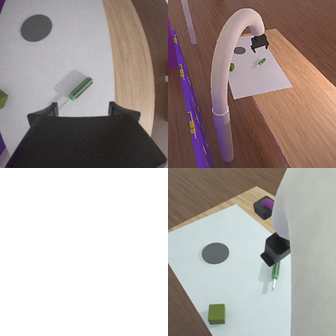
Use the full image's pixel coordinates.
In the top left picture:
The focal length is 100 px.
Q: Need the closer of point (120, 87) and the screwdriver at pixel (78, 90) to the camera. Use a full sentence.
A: From the camera's viewpoint, the closer of point (120, 87) and the screwdriver at pixel (78, 90) is the screwdriver at pixel (78, 90).
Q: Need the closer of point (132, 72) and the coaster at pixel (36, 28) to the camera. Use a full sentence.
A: From the camera's viewpoint, the closer of point (132, 72) and the coaster at pixel (36, 28) is the coaster at pixel (36, 28).
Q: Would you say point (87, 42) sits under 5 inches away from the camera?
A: nope
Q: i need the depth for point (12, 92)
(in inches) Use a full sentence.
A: Seen from the camera, point (12, 92) lies at a depth of 8.4 inches.
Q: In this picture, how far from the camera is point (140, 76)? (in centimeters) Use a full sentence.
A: In camera coordinates, point (140, 76) has a depth of 33.4 centimeters.
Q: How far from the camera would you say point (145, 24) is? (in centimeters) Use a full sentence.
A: Looking through the camera, point (145, 24) is about 126.2 centimeters away.
